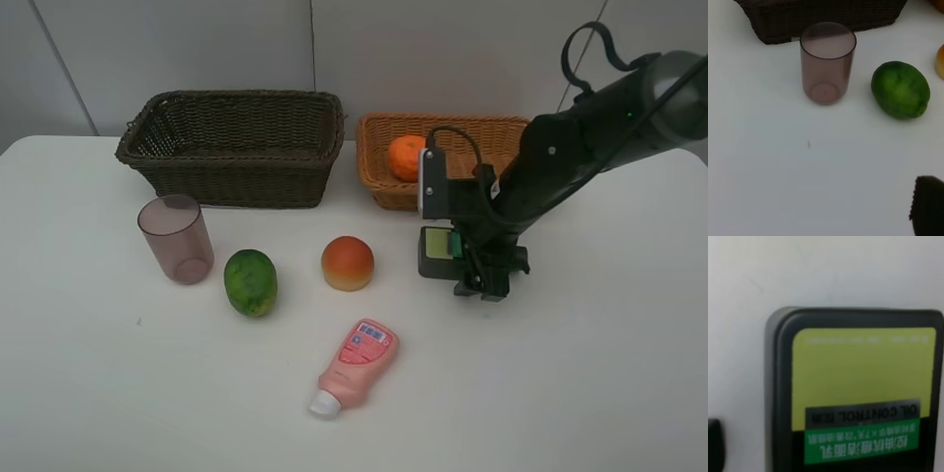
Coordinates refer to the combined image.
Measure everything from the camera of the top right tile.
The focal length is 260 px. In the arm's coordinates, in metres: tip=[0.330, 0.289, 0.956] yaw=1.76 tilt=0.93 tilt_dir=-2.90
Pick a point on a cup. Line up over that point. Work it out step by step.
Cup: pixel (828, 63)
Going straight down, the gripper lands at: (805, 233)
Offset right in the picture: about 0.030 m
Offset up in the picture: about 0.178 m
Picture right, in the arm's axes = (cos(yaw), sin(yaw)) = (cos(1.76), sin(1.76)) = (-0.188, 0.982)
Picture up, in the arm's axes = (-sin(yaw), cos(yaw)) = (-0.982, -0.188)
Move = offset right * picture right + offset up * picture up = 0.030 * (-0.188, 0.982) + 0.178 * (-0.982, -0.188) = (-0.180, -0.004) m
Target = tip + move = (0.330, 0.289) + (-0.180, -0.004) = (0.150, 0.285) m
Distance to move = sqrt((-0.180)^2 + (-0.004)^2) = 0.180 m
Lined up already (within 0.02 m)? 0.180 >= 0.02, so no
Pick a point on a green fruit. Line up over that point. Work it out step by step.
Green fruit: pixel (900, 89)
Going straight down, the gripper lands at: (805, 233)
Offset right in the picture: about 0.128 m
Offset up in the picture: about 0.166 m
Picture right, in the arm's axes = (cos(yaw), sin(yaw)) = (cos(1.76), sin(1.76)) = (-0.188, 0.982)
Picture up, in the arm's axes = (-sin(yaw), cos(yaw)) = (-0.982, -0.188)
Move = offset right * picture right + offset up * picture up = 0.128 * (-0.188, 0.982) + 0.166 * (-0.982, -0.188) = (-0.187, 0.094) m
Target = tip + move = (0.330, 0.289) + (-0.187, 0.094) = (0.143, 0.383) m
Distance to move = sqrt((-0.187)^2 + 0.094^2) = 0.209 m
Lined up already (within 0.02 m)? 0.209 >= 0.02, so no
